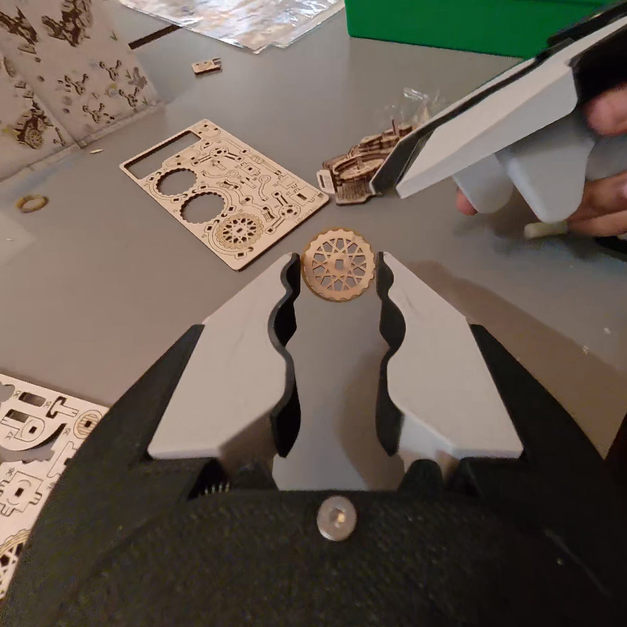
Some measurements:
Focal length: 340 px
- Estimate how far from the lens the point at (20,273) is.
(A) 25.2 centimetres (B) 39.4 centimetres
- A
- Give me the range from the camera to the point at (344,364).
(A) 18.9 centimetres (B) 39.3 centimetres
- A
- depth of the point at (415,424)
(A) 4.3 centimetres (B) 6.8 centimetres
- B
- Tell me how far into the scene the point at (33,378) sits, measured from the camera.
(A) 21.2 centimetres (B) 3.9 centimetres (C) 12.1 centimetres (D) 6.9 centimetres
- A
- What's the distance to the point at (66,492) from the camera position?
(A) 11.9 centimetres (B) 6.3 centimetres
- B
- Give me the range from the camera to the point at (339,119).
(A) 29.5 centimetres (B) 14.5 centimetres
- A
